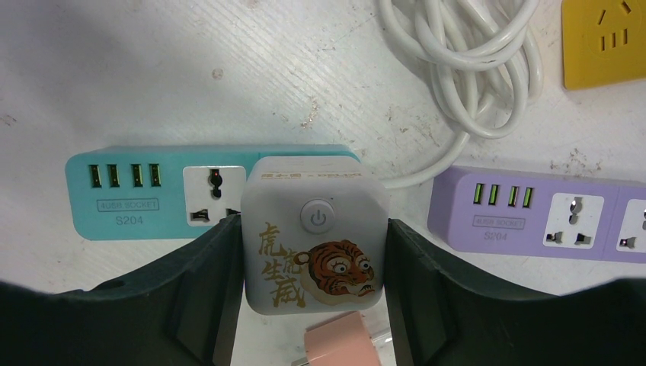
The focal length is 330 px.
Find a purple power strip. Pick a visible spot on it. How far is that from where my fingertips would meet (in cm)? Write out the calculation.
Where the fingertips would meet: at (313, 223), depth: about 14.9 cm
Purple power strip: at (499, 228), depth: about 19.8 cm
Forward = object depth - fingertip depth = 19.8 - 14.9 = 4.9 cm
Right of the fingertips: about 11.1 cm
Down from the fingertips: about 0.9 cm
Total distance = sqrt(forward^2 + right^2 + down^2) = sqrt(4.9^2 + 11.1^2 + 0.9^2) = 12.2 cm
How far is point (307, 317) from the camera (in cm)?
23.3
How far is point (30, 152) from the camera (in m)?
0.200
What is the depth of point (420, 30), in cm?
17.9
